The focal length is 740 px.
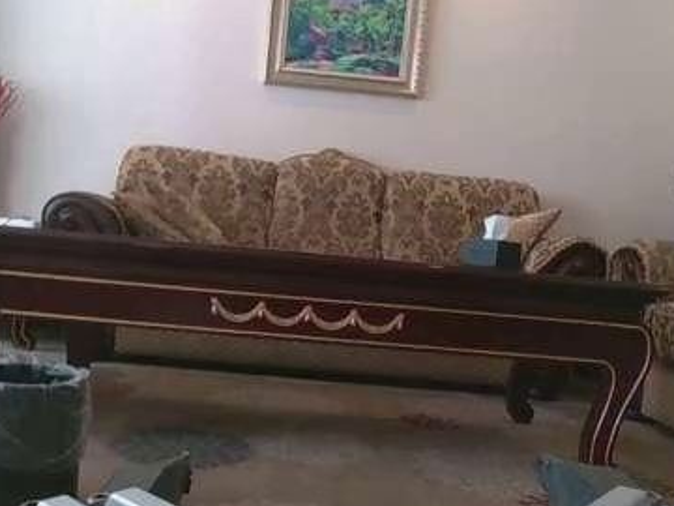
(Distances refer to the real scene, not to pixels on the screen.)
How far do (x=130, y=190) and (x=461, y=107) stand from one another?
1.733 metres

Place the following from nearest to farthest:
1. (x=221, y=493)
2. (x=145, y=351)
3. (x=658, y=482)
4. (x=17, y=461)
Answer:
(x=17, y=461)
(x=221, y=493)
(x=658, y=482)
(x=145, y=351)

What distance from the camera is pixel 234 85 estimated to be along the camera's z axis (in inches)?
150.97

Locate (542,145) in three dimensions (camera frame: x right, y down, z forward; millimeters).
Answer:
(1072, -560, 3888)

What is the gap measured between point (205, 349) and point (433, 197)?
1347 millimetres

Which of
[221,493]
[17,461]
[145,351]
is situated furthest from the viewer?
[145,351]

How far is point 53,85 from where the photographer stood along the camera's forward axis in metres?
3.799

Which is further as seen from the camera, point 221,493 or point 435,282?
point 435,282

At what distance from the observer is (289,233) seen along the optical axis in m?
3.500

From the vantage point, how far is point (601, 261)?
2.932 m

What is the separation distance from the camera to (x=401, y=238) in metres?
3.505

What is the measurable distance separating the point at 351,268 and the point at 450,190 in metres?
1.992

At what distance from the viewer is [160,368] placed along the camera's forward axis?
9.531ft

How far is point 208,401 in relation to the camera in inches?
92.38

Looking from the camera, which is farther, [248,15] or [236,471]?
[248,15]

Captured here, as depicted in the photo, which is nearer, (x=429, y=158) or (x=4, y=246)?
(x=4, y=246)

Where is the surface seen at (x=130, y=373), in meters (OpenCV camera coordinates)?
(-0.773, 0.452, 2.707)

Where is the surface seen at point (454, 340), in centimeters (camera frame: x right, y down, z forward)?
(27.7, 20.8, 173.7)

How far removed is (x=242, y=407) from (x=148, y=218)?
104.8cm

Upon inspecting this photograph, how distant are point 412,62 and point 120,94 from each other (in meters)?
1.512

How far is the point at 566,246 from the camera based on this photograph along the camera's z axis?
9.613 feet

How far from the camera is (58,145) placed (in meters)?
3.803

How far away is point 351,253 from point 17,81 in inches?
76.77
